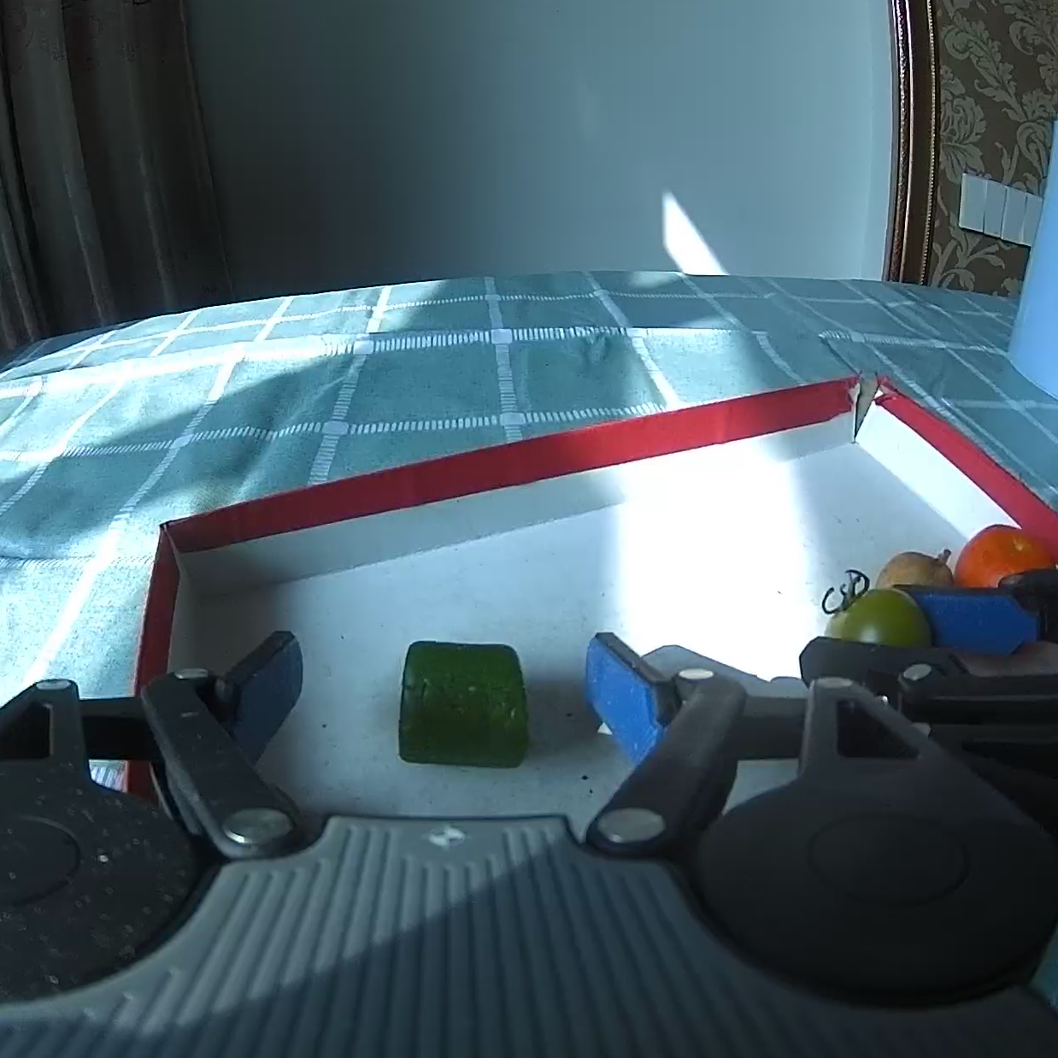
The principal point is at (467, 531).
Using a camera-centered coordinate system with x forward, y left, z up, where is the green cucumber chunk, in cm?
[14.7, -0.5, -5.2]

